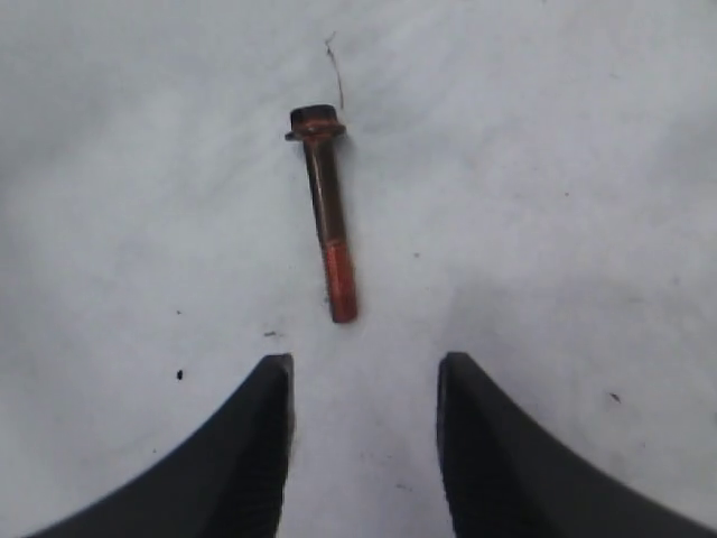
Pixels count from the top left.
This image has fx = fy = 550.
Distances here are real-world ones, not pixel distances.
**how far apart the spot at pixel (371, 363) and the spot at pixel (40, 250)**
5.4 in

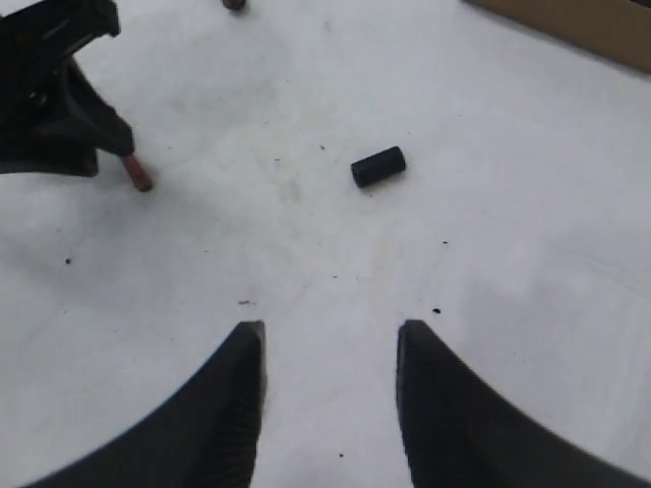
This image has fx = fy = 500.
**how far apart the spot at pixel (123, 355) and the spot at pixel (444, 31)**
12.5 in

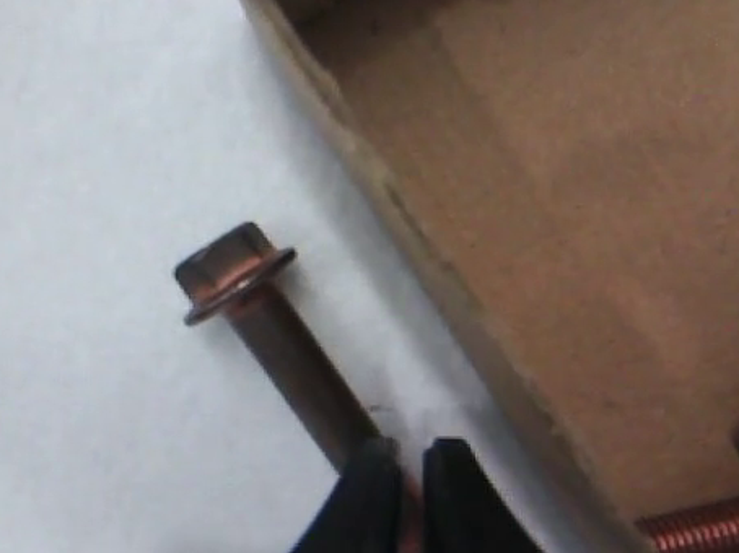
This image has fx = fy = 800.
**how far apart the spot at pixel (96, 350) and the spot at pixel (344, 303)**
1.7 in

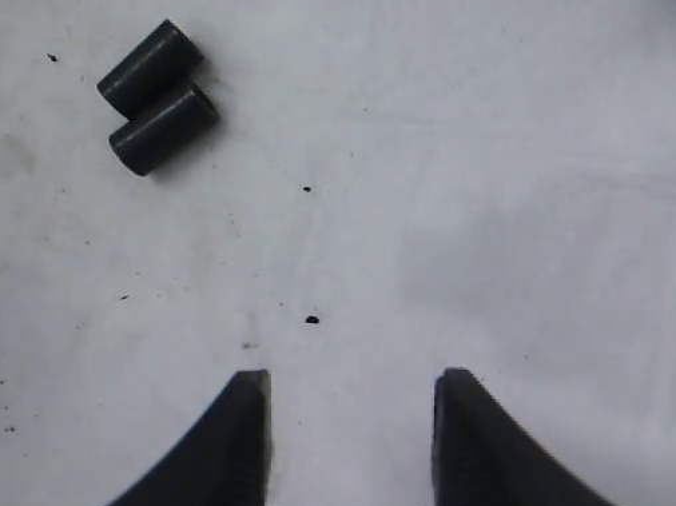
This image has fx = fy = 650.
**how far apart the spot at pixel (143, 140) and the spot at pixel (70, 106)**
1.6 in

